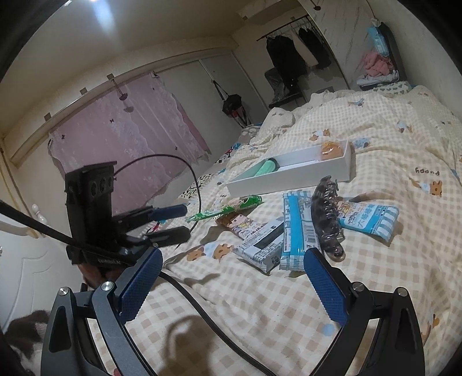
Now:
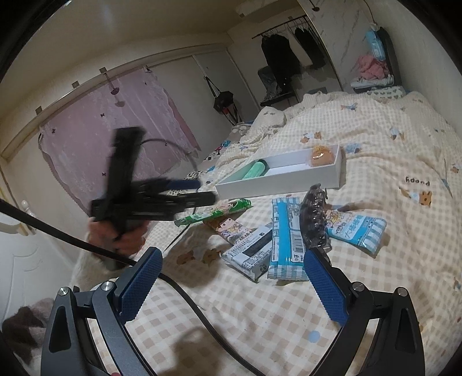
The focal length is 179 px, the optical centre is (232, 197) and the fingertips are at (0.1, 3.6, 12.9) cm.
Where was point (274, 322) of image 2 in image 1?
[287, 315]
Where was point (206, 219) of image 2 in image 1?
[216, 215]
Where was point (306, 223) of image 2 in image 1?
[317, 214]
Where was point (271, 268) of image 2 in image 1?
[283, 259]
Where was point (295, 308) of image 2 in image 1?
[309, 300]
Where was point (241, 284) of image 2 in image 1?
[252, 277]
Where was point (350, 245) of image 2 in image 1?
[364, 234]
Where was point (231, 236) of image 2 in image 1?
[242, 231]
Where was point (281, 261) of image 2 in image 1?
[293, 252]
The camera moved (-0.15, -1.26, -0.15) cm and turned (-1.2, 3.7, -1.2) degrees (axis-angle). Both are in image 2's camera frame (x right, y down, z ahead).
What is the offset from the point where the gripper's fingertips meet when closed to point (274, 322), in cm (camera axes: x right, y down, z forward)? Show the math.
In image 1: (287, 315)
Lens distortion: too large to triangulate
Depth ≈ 11.2 cm
Right of the camera ≈ 3.2 cm
Down from the camera ≈ 9.7 cm
From the fingertips = (right, down, depth) - fingertips = (3.2, 9.7, 11.2) - (0.1, 3.6, 12.9) = (3.1, 6.1, -1.7) cm
Between the fingers? no
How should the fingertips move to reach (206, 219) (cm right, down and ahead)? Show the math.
In image 1: (216, 215)
Lens distortion: small
Without the rotation = (216, 215) rotated by (1.2, -3.7, 1.2) degrees = (204, 211)
Disparity in y = 211 - 219 = -8 px, too small to triangulate
Depth ≈ 28.0 cm
Right of the camera ≈ -4.2 cm
Down from the camera ≈ 3.3 cm
From the fingertips = (right, down, depth) - fingertips = (-4.2, 3.3, 28.0) - (0.1, 3.6, 12.9) = (-4.3, -0.3, 15.1) cm
Between the fingers? no
